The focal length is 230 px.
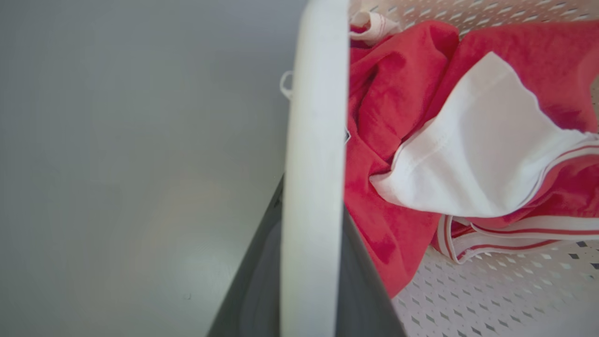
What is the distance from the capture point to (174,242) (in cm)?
15.9

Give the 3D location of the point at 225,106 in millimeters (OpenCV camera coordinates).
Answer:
(-51, -37, 158)

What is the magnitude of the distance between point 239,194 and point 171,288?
0.279ft

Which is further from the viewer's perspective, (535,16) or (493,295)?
(493,295)

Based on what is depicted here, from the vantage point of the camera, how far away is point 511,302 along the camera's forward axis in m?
0.15

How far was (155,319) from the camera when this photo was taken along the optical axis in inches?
6.34

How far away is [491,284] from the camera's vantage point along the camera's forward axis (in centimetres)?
16.7

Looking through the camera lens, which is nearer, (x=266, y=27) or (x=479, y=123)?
(x=479, y=123)

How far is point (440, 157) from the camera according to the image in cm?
12.7

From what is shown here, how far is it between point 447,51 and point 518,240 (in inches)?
6.33

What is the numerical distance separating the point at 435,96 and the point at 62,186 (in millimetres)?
234

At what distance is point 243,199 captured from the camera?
170 mm

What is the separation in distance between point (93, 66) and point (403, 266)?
0.23 m

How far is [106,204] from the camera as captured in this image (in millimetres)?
143

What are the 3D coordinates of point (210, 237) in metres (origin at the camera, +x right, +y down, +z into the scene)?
(-0.065, 0.057, 0.166)

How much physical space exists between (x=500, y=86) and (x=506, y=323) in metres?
0.15

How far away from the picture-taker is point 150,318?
16.0 cm

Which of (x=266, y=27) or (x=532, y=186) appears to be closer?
(x=532, y=186)

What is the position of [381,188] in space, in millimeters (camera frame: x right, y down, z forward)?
(50, 17, 136)

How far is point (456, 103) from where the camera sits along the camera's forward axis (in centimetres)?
11.8

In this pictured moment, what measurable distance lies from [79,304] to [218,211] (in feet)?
0.37
